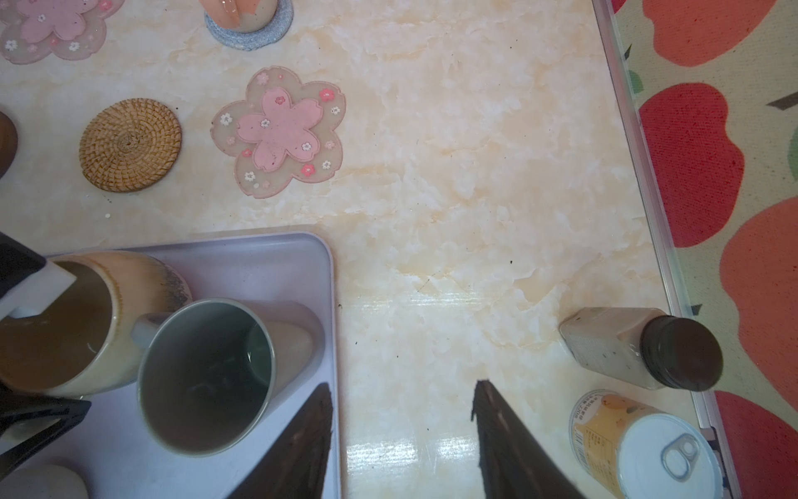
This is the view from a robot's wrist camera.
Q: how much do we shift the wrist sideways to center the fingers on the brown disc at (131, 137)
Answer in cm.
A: Left 30 centimetres.
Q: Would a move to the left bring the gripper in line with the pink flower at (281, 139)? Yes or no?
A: Yes.
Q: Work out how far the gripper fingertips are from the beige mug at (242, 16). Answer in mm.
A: 403 millimetres.
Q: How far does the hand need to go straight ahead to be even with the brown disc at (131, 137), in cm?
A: 27 centimetres.
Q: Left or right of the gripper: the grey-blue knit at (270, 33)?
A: Left.
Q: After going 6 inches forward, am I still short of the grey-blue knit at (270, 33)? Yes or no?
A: Yes.
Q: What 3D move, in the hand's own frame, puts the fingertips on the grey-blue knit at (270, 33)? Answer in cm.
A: Left 16 centimetres / up 14 centimetres / forward 35 centimetres.
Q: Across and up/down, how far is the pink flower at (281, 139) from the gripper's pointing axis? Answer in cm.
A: Left 14 centimetres / up 4 centimetres.
